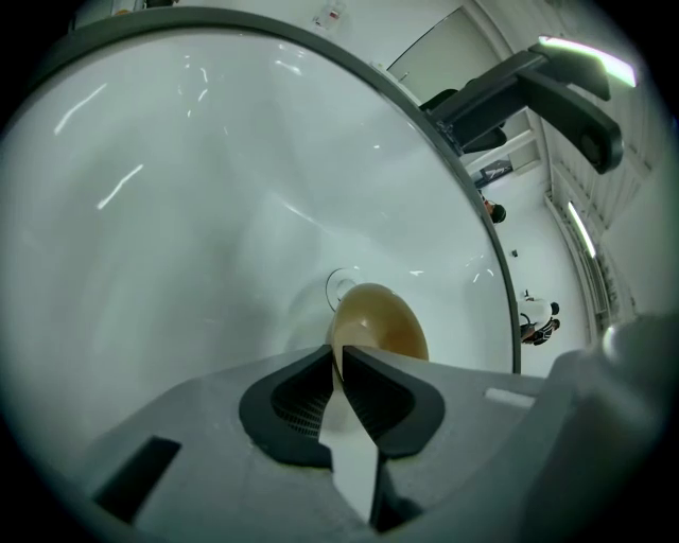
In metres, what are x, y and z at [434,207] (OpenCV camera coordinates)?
(0.105, -0.065, 0.157)

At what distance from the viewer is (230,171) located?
0.356 feet

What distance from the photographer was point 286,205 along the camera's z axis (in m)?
0.149

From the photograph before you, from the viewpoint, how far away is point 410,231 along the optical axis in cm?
18.1

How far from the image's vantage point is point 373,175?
13.4cm

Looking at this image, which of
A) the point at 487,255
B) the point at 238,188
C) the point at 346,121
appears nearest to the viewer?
the point at 346,121

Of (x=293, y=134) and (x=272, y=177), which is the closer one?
(x=293, y=134)

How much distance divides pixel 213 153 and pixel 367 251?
0.186 m

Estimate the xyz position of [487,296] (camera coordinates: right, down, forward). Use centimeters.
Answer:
(23.8, 4.9, 20.2)

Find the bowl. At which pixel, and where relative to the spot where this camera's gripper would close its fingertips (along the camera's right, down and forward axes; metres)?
[383, 322], offset (0.034, 0.001, 0.036)

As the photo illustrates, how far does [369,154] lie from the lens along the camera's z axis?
0.390 feet

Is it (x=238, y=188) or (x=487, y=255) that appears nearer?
(x=238, y=188)

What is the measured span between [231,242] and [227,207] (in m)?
0.031

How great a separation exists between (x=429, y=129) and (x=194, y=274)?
22.8 cm

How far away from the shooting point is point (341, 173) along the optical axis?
13.2cm

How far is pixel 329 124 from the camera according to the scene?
99mm

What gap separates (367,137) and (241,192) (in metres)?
0.118

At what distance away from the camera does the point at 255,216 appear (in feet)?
0.446
